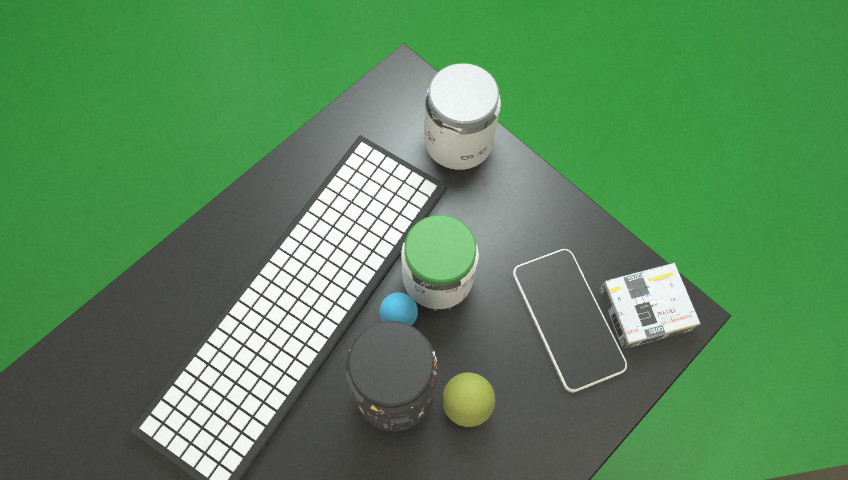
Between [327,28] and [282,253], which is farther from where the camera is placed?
[327,28]

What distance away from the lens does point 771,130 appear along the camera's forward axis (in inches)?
73.10

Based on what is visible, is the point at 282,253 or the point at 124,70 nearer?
the point at 282,253

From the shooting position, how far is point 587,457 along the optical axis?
0.801 m

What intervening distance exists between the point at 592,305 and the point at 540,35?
4.152ft

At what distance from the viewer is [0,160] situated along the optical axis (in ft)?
5.902

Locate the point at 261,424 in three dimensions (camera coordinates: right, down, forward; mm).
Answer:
(-174, 197, 796)

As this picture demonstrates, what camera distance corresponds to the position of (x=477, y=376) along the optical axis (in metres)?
0.787

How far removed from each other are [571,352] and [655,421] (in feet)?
2.808

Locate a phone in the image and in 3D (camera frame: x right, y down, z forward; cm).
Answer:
[569,320], at (16.6, 9.2, 85.0)

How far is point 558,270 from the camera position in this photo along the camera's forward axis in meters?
0.872

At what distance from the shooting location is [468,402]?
30.15 inches

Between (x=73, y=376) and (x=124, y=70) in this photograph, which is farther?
(x=124, y=70)

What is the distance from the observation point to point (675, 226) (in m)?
1.755

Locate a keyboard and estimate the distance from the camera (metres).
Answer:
(288, 316), 0.838 metres

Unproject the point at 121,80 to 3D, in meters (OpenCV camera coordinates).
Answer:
(-0.769, -0.405, 1.889)

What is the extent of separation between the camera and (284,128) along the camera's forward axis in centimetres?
184.2

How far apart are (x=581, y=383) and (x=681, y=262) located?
0.998 m

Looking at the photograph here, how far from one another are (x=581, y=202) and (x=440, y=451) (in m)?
0.345
